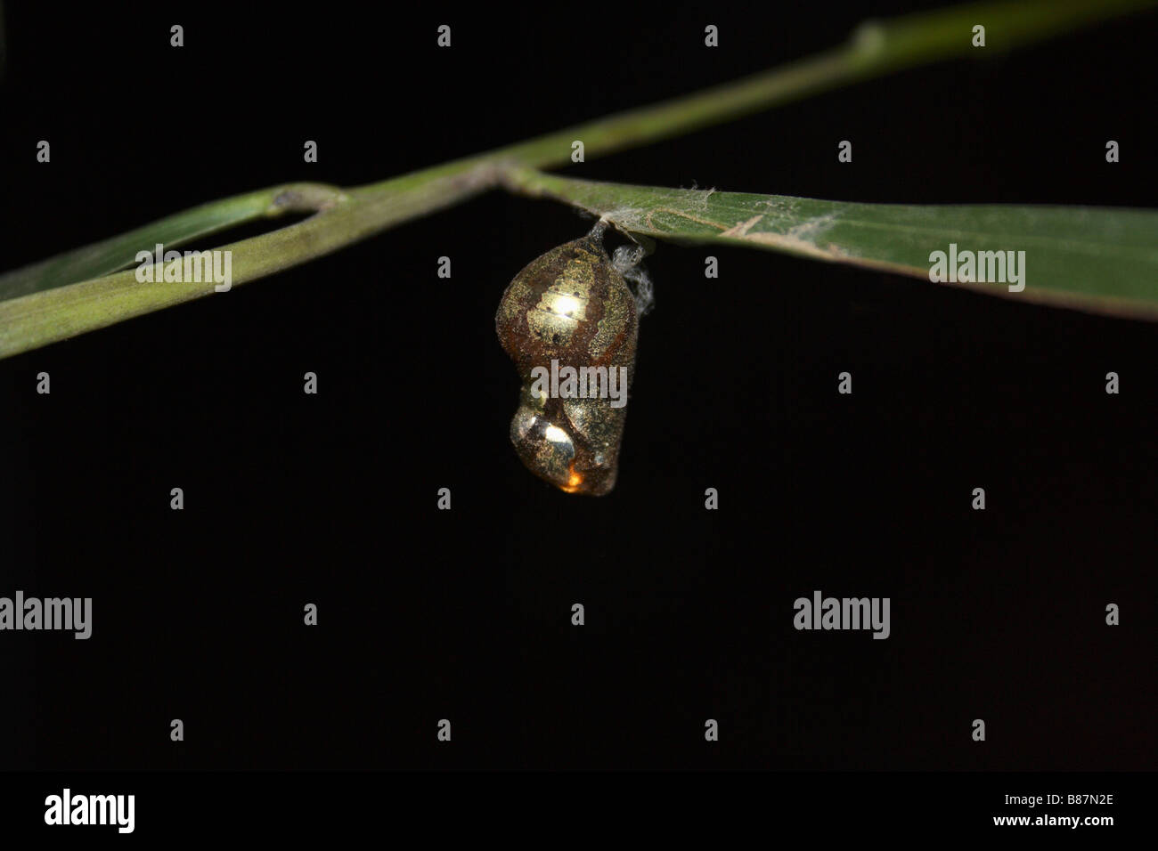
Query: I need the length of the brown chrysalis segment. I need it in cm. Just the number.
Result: 1.8
